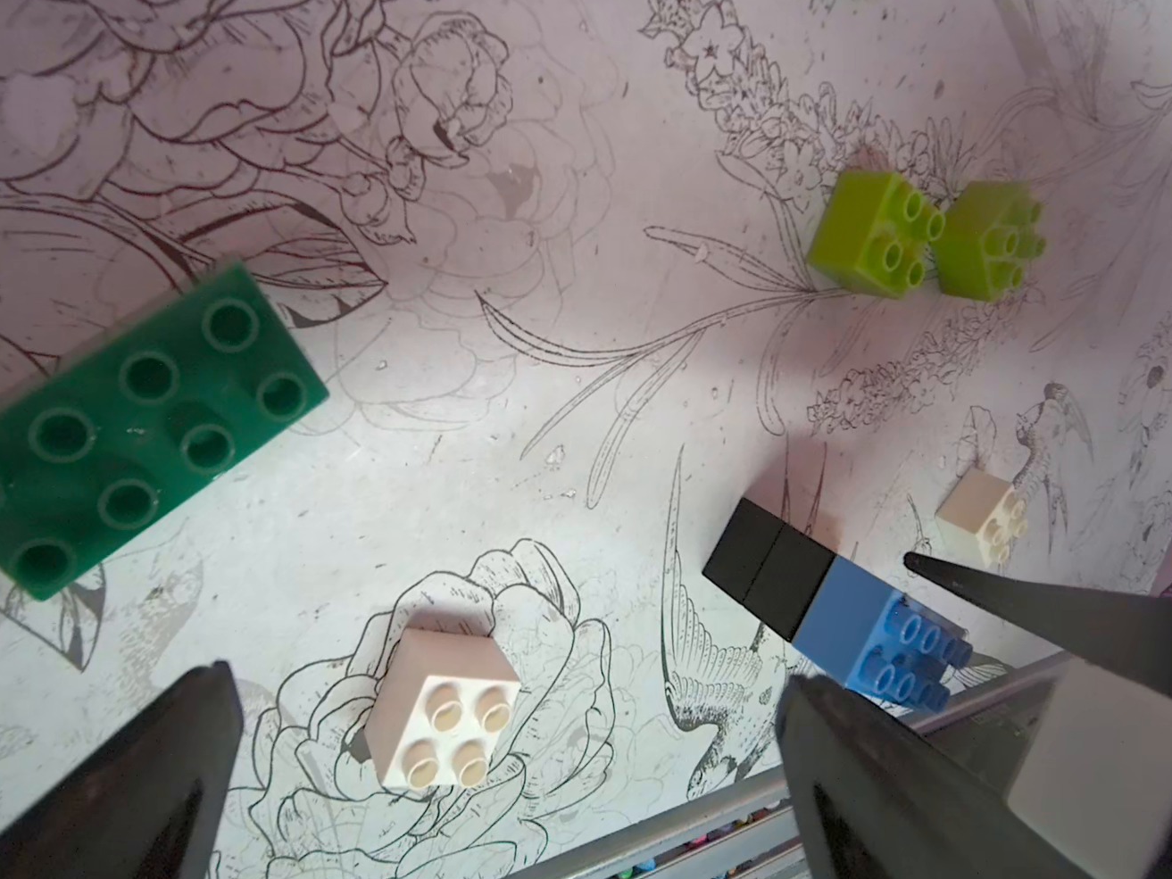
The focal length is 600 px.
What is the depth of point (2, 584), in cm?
12.4
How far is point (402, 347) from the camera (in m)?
0.150
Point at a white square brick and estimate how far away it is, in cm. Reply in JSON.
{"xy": [444, 709], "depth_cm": 15.6}
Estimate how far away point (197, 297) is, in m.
0.109
